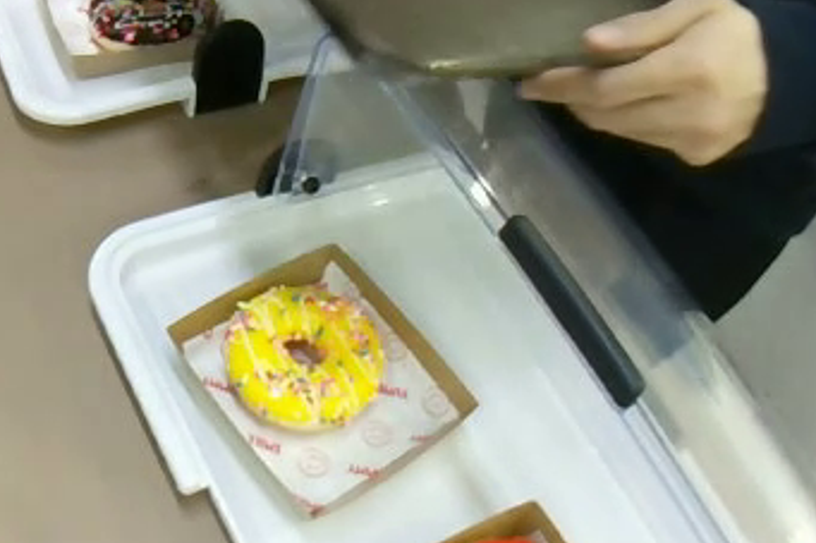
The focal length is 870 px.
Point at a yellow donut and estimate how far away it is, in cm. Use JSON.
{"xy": [300, 345], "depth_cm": 50.8}
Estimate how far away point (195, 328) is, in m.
0.502
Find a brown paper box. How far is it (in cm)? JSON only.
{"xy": [300, 271], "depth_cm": 53.7}
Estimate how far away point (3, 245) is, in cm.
53.9
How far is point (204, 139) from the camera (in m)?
0.616
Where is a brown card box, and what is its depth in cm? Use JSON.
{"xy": [518, 522], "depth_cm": 48.0}
